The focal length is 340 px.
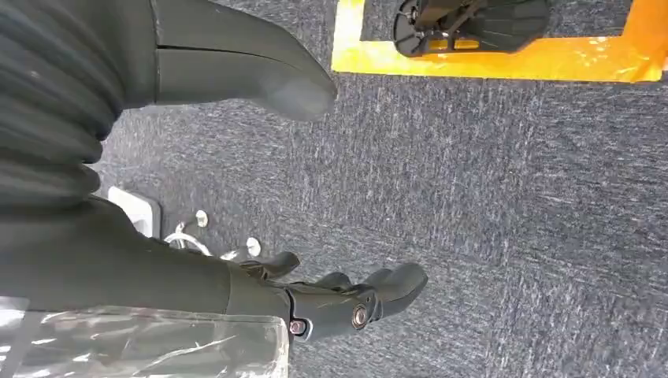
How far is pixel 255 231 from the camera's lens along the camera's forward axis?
0.938 meters

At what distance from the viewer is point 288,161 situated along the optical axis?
84.2 centimetres

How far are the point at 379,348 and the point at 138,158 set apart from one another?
3.297 ft

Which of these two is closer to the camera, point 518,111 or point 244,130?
point 518,111

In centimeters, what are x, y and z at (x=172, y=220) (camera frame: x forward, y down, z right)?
(112.8, 9.5, -53.7)

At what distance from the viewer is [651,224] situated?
499 millimetres

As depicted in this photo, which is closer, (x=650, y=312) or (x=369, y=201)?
(x=650, y=312)

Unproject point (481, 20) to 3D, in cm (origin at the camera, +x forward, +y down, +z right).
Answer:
(55.8, -28.2, 24.3)

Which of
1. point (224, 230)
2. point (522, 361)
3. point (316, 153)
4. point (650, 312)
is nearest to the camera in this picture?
point (650, 312)

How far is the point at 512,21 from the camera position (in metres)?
0.539

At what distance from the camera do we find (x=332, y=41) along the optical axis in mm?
730

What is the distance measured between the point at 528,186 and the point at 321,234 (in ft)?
1.486

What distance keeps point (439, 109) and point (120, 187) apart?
1.190m

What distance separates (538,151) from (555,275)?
213 mm

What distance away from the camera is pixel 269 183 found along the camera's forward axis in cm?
88.4

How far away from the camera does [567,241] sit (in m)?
0.558

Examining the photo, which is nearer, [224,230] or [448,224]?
[448,224]

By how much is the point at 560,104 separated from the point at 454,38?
0.203 m

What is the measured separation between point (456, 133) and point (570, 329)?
0.389 metres

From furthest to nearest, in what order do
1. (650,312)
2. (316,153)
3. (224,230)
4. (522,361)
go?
(224,230) → (316,153) → (522,361) → (650,312)

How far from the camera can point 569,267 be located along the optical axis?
0.562 metres

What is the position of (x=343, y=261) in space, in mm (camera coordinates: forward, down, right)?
(802, 165, 22)

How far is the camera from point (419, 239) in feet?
2.281
